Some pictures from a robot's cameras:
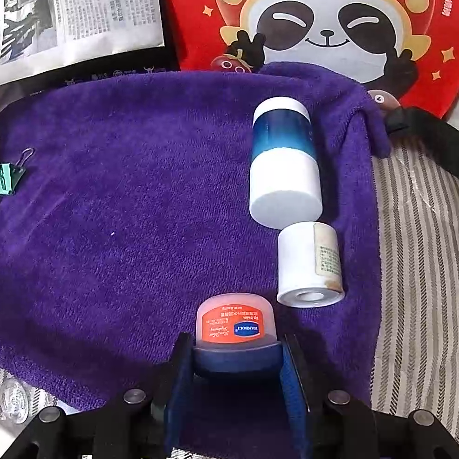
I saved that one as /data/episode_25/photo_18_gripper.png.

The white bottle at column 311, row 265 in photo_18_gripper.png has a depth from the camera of 113 millimetres.
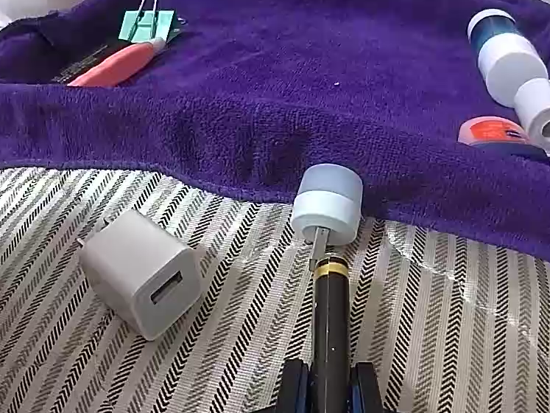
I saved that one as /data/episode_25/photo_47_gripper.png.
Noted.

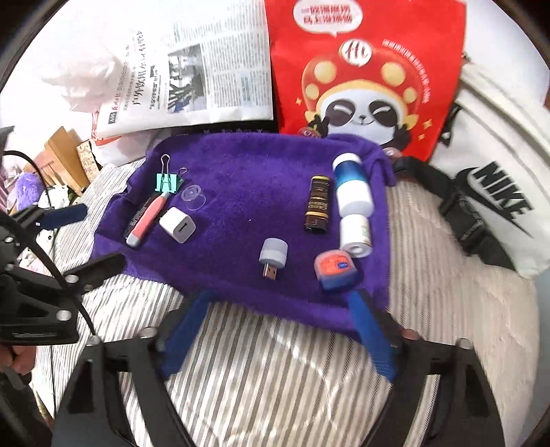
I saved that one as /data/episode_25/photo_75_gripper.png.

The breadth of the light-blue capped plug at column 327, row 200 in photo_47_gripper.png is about 22 millimetres.
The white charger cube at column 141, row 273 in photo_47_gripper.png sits 120 millimetres from the camera.
